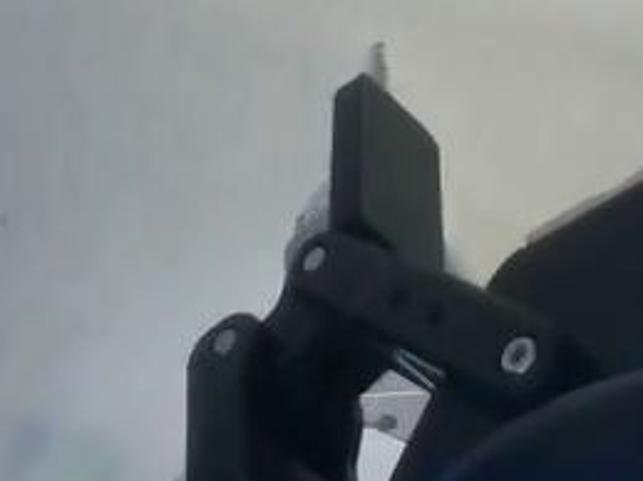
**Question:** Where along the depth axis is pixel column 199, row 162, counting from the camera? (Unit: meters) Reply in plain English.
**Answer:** Looking through the camera, pixel column 199, row 162 is about 0.558 m away.

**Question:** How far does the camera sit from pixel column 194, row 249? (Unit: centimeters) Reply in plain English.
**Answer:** From the lens, pixel column 194, row 249 is about 58.7 cm away.

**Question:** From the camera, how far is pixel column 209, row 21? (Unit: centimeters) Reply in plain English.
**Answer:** The depth of pixel column 209, row 21 is 51.7 cm.

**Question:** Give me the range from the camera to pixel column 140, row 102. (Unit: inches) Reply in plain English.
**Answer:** The camera is separated from pixel column 140, row 102 by 21.2 in.

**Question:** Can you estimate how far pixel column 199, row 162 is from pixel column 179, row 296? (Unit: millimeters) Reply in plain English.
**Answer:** The distance of pixel column 179, row 296 from pixel column 199, row 162 is about 68 mm.

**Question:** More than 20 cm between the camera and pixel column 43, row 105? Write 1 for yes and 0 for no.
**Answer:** 1

